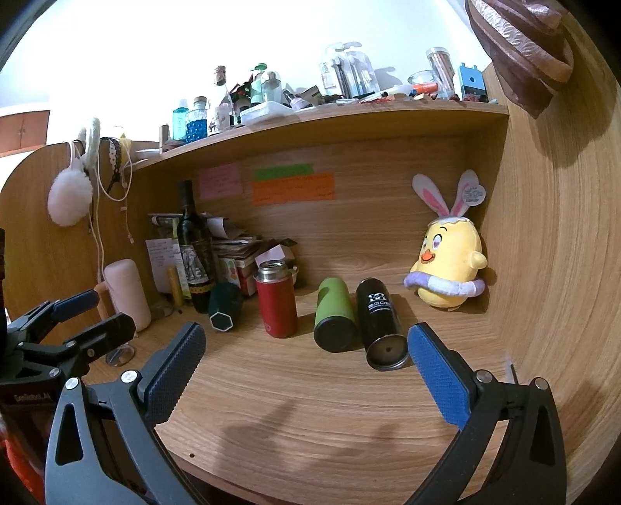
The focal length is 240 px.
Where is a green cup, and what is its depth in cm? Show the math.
Location: (334, 316)
Opposite edges: (314, 318), (355, 311)
Span in pixels = √((355 − 314)² + (318 − 311)²) = 42 px
Actual span ≈ 6.3 cm
Distance from the camera = focal length × actual span ÷ span in pixels = 240 × 6.3 ÷ 42 = 36.0 cm
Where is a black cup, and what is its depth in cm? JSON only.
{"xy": [382, 324], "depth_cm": 30.6}
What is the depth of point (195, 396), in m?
0.266
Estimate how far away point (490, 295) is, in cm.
35.1
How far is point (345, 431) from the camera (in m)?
0.210
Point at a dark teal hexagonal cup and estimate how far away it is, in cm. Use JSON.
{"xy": [224, 307], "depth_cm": 42.5}
